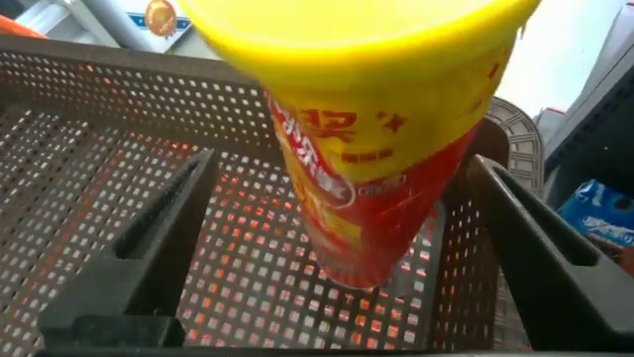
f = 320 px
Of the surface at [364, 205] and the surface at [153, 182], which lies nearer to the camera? The surface at [364, 205]
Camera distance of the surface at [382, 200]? 91 millimeters
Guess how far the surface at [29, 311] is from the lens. 261 millimeters
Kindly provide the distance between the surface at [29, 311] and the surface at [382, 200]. 320 millimeters
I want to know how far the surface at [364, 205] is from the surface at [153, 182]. 271 millimeters
